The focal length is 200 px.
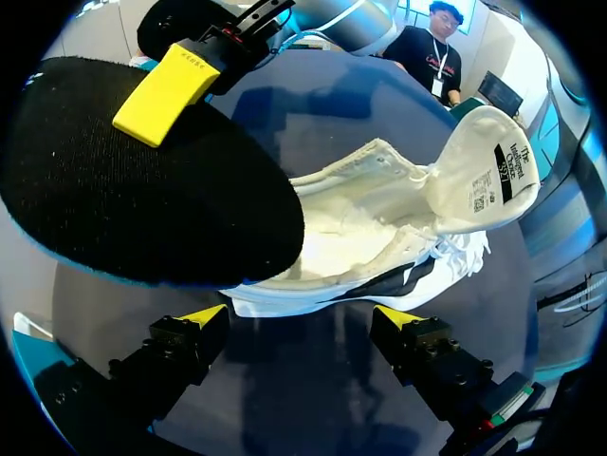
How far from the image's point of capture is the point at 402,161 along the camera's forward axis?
107mm

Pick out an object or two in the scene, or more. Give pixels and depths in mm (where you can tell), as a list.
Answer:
- insole [143, 190]: 42 mm
- shoe [360, 238]: 180 mm
- tongue [479, 161]

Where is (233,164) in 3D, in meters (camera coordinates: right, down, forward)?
(-0.026, -0.026, 0.070)

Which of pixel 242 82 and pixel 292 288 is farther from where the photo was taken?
pixel 242 82

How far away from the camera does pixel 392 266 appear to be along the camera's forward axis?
3.70 inches

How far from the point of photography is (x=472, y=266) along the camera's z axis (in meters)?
0.131

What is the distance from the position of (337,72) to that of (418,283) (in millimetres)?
575

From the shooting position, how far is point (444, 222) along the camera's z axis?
0.315 ft

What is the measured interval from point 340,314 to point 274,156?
21.2 centimetres

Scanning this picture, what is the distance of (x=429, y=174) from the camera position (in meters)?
0.112

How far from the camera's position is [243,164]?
7.4 centimetres

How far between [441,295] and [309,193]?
18.6 centimetres

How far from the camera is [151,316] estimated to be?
160 millimetres

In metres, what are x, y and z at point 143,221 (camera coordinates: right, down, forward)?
(-0.040, -0.003, 0.039)

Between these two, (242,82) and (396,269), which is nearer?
(396,269)

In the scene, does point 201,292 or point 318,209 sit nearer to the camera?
point 318,209

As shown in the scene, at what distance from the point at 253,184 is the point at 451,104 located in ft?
4.831

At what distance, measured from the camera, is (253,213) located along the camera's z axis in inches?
2.73
